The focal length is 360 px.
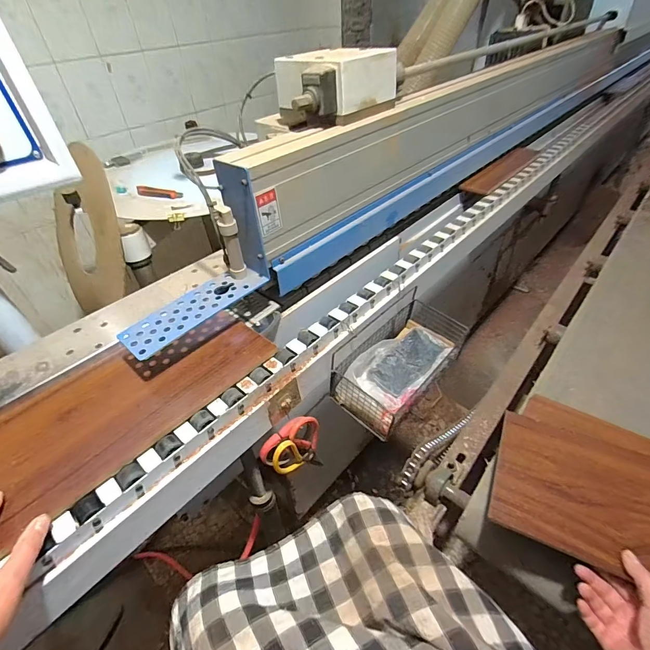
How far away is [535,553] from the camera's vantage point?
53.5 centimetres

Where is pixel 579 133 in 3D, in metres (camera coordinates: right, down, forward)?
(1.012, -0.763, 1.450)

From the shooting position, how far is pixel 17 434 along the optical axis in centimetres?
46.4

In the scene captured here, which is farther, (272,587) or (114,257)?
(114,257)

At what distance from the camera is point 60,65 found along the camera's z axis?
1661 millimetres

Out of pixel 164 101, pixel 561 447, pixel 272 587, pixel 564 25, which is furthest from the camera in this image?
pixel 164 101

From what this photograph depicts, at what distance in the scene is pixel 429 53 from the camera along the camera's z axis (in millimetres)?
1496

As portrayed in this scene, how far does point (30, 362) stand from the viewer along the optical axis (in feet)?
1.76

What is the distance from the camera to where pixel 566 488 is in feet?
1.72

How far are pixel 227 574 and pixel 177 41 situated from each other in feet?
8.26

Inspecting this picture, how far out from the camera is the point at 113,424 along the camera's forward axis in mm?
475

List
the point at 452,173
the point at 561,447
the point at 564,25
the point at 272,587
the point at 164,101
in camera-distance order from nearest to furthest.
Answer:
the point at 272,587 < the point at 561,447 < the point at 452,173 < the point at 564,25 < the point at 164,101

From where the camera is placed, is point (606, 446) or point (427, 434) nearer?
point (606, 446)

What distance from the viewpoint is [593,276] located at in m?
1.16

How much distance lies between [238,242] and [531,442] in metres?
0.56

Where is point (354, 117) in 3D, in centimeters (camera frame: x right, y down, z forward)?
(5.0, -35.5, 62.3)

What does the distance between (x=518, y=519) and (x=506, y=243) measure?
138.1 centimetres

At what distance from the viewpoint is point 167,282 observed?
69.0cm

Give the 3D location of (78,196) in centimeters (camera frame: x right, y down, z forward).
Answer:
(-71.2, -37.2, 105.2)

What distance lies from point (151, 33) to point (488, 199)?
1.99m

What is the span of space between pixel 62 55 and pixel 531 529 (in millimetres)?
2398

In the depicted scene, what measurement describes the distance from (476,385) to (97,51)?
2.36 metres

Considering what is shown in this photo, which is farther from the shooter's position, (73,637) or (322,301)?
(73,637)
